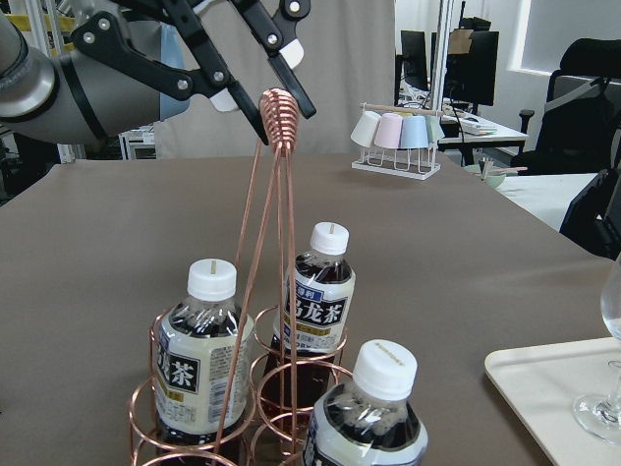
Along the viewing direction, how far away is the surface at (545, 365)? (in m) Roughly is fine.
0.55m
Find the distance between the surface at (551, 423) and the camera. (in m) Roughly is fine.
0.47m
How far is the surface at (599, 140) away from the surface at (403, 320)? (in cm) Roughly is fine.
293cm
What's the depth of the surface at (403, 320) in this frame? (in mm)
639mm
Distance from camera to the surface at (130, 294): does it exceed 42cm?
Yep
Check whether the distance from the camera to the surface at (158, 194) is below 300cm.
Yep
